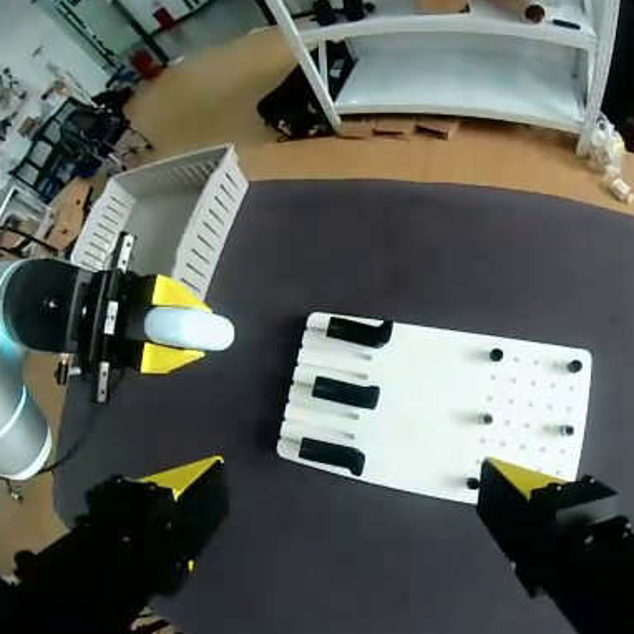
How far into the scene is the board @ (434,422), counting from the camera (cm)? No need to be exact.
32 centimeters
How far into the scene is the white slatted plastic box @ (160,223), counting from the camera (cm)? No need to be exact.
52 centimeters
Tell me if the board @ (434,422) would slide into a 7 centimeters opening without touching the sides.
No
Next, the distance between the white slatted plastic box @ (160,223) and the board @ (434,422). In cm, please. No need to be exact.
55 centimeters
